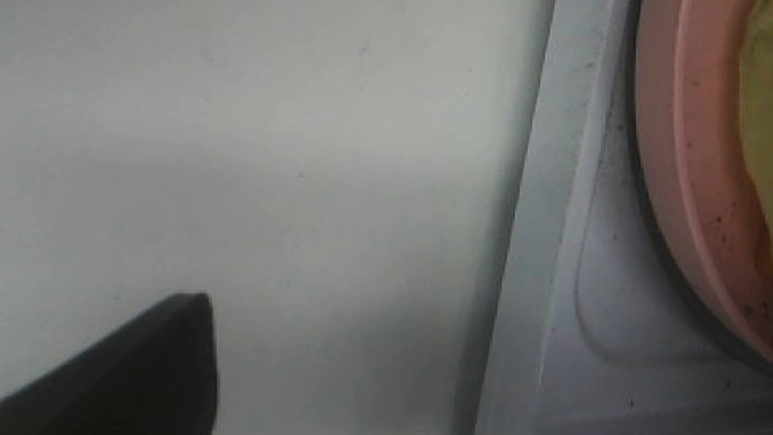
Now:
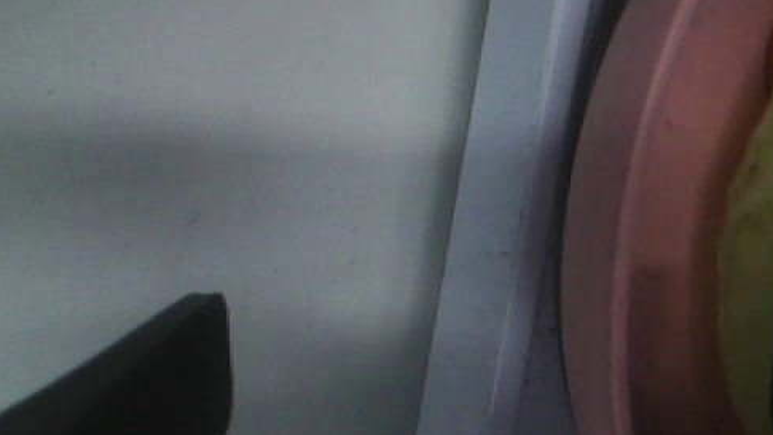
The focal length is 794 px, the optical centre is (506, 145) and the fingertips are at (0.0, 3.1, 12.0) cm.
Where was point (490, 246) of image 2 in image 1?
[577, 64]
